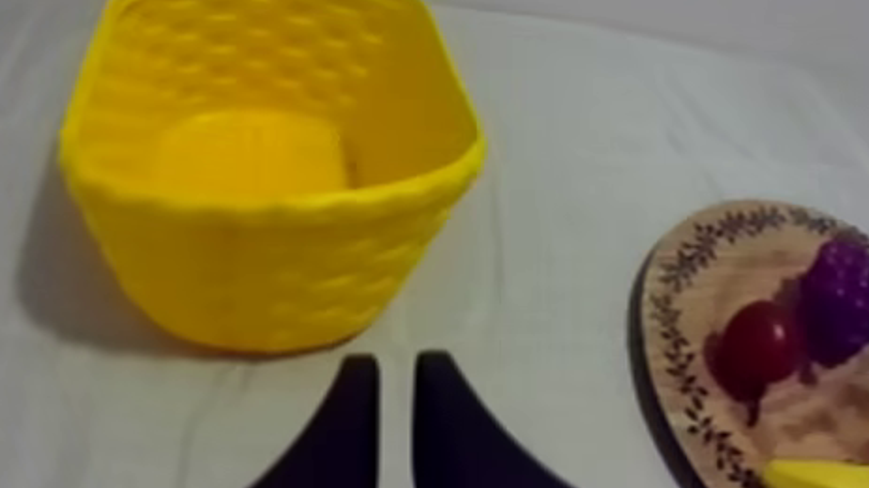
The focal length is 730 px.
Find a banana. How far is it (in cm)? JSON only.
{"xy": [862, 487], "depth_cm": 29.6}
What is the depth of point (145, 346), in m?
0.36
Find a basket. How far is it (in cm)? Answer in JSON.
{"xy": [267, 152], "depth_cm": 46.9}
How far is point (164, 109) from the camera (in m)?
0.45
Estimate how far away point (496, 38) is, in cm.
67.9
